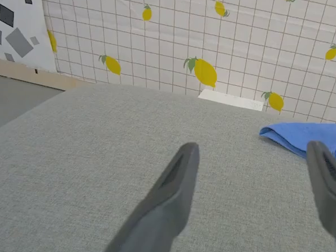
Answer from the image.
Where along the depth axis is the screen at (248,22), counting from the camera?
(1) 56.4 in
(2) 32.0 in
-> (2) 32.0 in
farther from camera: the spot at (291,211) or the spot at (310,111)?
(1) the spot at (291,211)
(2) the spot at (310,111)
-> (2) the spot at (310,111)
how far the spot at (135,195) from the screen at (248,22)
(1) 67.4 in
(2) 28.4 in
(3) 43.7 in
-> (2) 28.4 in
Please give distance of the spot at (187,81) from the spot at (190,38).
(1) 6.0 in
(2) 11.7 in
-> (1) 6.0 in
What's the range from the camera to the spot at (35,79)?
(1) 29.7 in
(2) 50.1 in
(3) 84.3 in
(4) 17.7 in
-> (2) 50.1 in
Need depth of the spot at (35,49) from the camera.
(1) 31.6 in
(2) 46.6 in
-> (2) 46.6 in
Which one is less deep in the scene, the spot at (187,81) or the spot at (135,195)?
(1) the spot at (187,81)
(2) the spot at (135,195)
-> (2) the spot at (135,195)
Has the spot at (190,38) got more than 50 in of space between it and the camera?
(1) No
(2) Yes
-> (1) No
